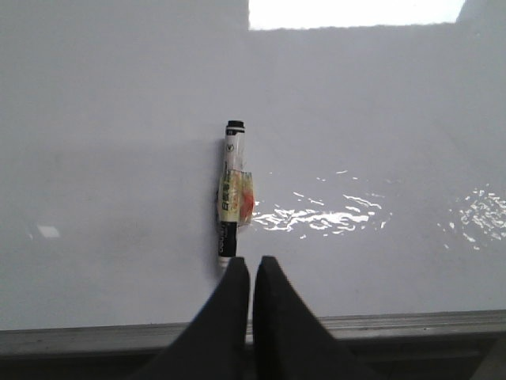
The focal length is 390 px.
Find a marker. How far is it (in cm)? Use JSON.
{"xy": [229, 197], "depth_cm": 30.0}
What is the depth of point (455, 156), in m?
0.34
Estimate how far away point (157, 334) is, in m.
0.31
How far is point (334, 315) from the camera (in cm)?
32.7
